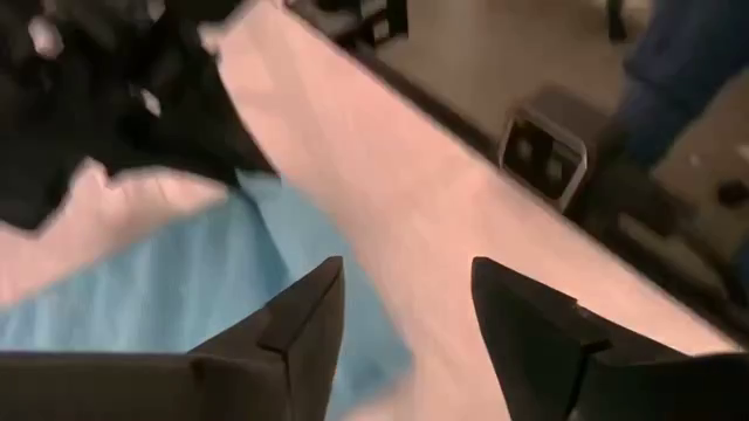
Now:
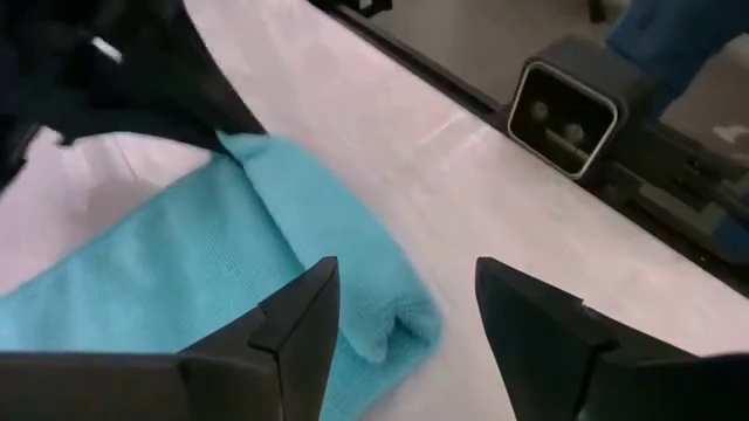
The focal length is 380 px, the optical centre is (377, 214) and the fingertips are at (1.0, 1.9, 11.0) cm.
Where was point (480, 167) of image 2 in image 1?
[475, 198]
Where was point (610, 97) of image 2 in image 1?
[582, 140]
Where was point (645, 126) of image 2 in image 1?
[617, 165]
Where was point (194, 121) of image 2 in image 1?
[218, 162]
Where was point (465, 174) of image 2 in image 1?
[461, 204]
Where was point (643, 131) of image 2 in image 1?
[615, 169]
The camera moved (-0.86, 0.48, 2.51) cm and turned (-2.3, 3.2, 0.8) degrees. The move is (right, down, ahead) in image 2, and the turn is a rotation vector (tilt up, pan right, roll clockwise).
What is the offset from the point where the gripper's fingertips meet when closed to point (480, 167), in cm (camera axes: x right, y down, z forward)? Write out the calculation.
In image 1: (475, 198)
Lens distortion: small
Corrected for the turn = (475, 198) rotated by (2.3, -3.2, -0.8) degrees = (453, 182)
Shift in x = 453 - 480 = -27 px
Pixels from centre = 453 - 377 = 76 px
Depth = (focal length × move right - pixels from centre × move ahead) / shift = (380 × (-0.86) - 76 × 2.51) / (-27) = (-326.8 - 190.76) / (-27) = -517.56 / (-27) = 19.2 cm
Right of the camera = (x - centre x) × depth / focal length = (480 - 377) × 19.2 / 380 = 5.2 cm
Down from the camera = (y - centre y) × depth / focal length = (167 - 214) × 19.2 / 380 = -2.4 cm
Offset = (right, down, depth) - fingertips = (5.2, -2.4, 19.2) - (1.0, 1.9, 11.0) = (4.2, -4.3, 8.2) cm
Between the fingers? no
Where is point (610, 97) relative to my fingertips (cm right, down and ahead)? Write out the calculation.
In image 1: (582, 140)
Lens distortion: small
Corrected for the turn = (582, 140) rotated by (2.3, -3.2, -0.8) degrees = (556, 124)
Shift in x = 556 - 610 = -54 px
Pixels from centre = 556 - 377 = 179 px
Depth = (focal length × move right - pixels from centre × move ahead) / shift = (380 × (-0.86) - 179 × 2.51) / (-54) = (-326.8 - 449.29) / (-54) = -776.09 / (-54) = 14.4 cm
Right of the camera = (x - centre x) × depth / focal length = (610 - 377) × 14.4 / 380 = 8.8 cm
Down from the camera = (y - centre y) × depth / focal length = (97 - 214) × 14.4 / 380 = -4.4 cm
Offset = (right, down, depth) - fingertips = (8.8, -4.4, 14.4) - (1.0, 1.9, 11.0) = (7.8, -6.3, 3.4) cm
Between the fingers? no
